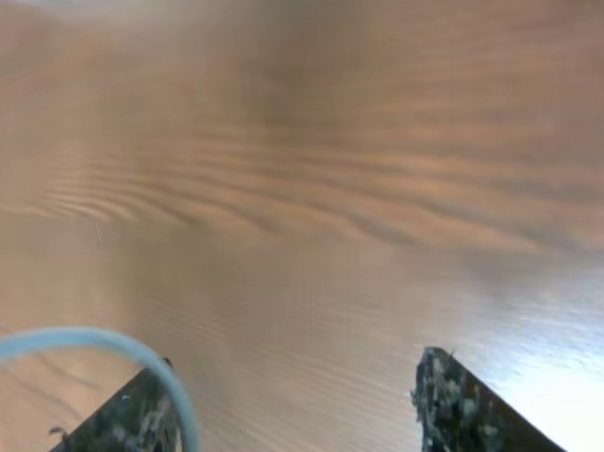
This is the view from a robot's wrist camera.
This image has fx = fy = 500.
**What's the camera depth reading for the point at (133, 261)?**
18.1 inches

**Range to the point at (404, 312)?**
10.3 inches

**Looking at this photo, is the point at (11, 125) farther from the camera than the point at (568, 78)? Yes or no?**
yes

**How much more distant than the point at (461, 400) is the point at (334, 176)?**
8.3 inches

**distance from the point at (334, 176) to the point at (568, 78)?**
5.0 inches

